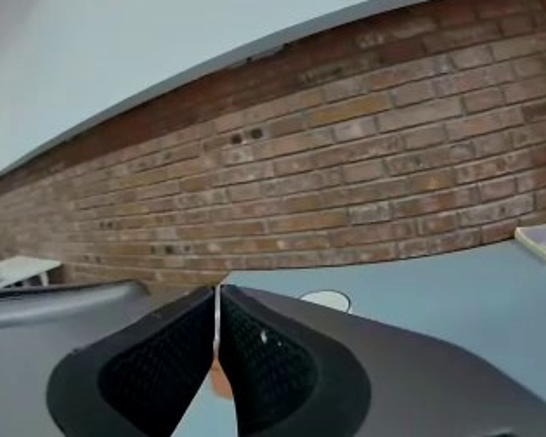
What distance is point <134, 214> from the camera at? It's roughly 98.0 cm from the lens.
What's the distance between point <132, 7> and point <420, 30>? Somewhere around 88.3 cm.
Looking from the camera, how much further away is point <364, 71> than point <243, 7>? It's 9.7 cm deeper.
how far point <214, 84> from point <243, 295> roughly 79.3 cm
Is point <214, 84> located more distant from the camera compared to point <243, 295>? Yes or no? yes
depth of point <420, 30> That's 54.7 cm.
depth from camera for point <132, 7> I'd say 59.7 cm.
